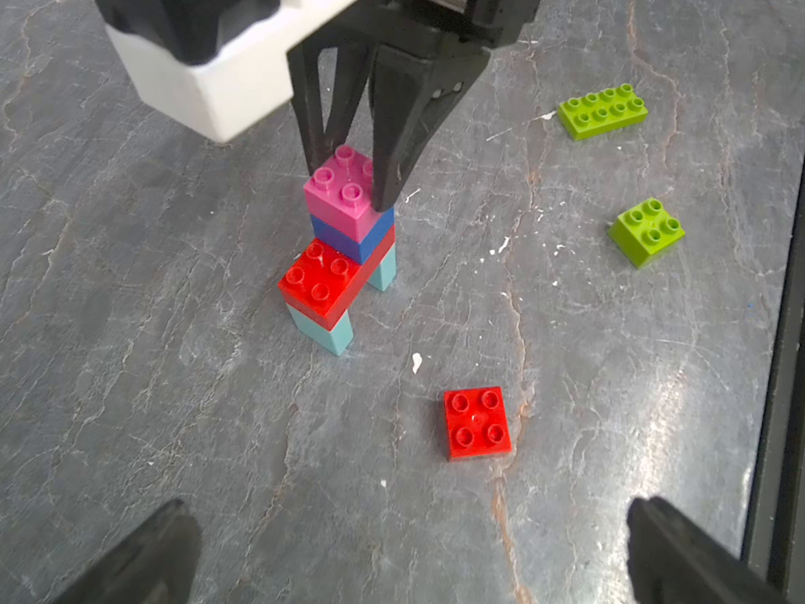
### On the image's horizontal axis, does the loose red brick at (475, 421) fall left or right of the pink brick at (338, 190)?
Right

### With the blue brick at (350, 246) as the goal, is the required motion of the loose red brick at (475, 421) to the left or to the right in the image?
Left

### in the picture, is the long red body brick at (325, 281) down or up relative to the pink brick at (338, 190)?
Down

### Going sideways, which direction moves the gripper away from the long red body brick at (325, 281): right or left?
Right

